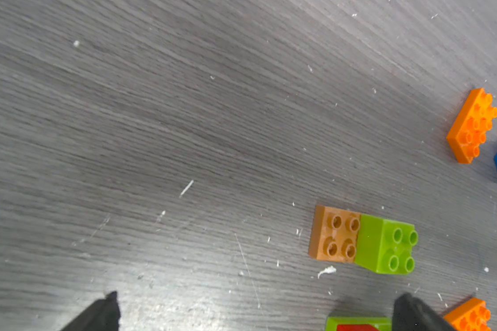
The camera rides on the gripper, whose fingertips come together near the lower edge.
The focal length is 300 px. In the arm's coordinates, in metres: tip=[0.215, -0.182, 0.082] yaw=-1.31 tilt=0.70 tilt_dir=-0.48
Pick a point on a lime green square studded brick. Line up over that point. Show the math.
Lime green square studded brick: pixel (386, 240)
Spot straight below the gripper: (183, 255)
Error right in the picture ≈ 0.122 m
Error up in the picture ≈ -0.001 m
Picture right, in the arm's axes = (cos(yaw), sin(yaw)) = (cos(-1.31), sin(-1.31)) = (0.258, -0.966)
Picture up, in the arm's axes = (-sin(yaw), cos(yaw)) = (0.966, 0.258)
Move = error right × picture right + error up × picture up = 0.122 × (0.258, -0.966) + (-0.001) × (0.966, 0.258) = (0.031, -0.118) m
New position = tip + move = (0.215, -0.182) + (0.031, -0.118) = (0.246, -0.300) m
Distance to move = √(0.031² + (-0.118)²) = 0.122 m
Lined up before the move (within 0.02 m)? 0.122 ≥ 0.02, so no
